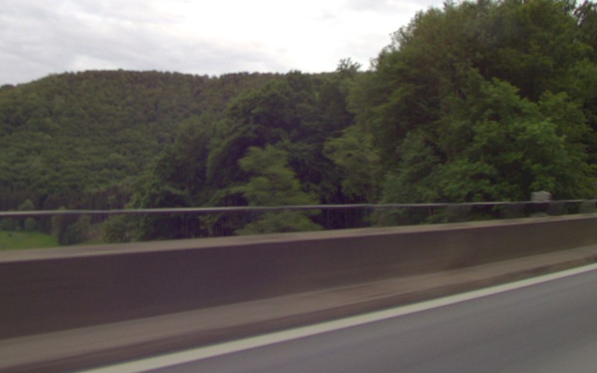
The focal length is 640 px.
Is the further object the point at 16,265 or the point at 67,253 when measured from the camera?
the point at 67,253

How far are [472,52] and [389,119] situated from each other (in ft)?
34.3

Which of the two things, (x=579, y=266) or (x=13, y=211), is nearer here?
(x=13, y=211)

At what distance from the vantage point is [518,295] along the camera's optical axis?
9992mm

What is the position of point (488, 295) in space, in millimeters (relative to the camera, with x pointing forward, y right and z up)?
(9789, 2694, -1519)

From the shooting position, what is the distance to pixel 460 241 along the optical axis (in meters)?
11.8

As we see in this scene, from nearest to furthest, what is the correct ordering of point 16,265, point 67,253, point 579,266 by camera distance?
point 16,265 < point 67,253 < point 579,266

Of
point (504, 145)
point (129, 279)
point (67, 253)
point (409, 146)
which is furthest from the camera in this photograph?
point (409, 146)

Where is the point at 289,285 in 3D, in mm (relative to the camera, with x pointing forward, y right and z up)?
(8353, -137, -1218)

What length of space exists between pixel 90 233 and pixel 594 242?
14479 mm

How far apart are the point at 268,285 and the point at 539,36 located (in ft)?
209

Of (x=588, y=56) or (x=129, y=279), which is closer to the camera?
(x=129, y=279)

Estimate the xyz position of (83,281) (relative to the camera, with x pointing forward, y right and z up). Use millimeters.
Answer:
(6087, -2111, -899)

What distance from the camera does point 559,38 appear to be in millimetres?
64379

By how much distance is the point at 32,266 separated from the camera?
565cm

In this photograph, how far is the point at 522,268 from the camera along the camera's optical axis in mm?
12294

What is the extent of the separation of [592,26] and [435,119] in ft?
83.9

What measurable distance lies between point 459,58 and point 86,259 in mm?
61396

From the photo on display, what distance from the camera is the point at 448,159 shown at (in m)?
68.2

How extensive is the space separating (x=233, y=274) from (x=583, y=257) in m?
9.64

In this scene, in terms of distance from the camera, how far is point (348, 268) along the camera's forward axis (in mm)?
9294

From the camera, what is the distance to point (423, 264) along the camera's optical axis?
427 inches

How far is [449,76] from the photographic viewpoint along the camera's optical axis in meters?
68.2
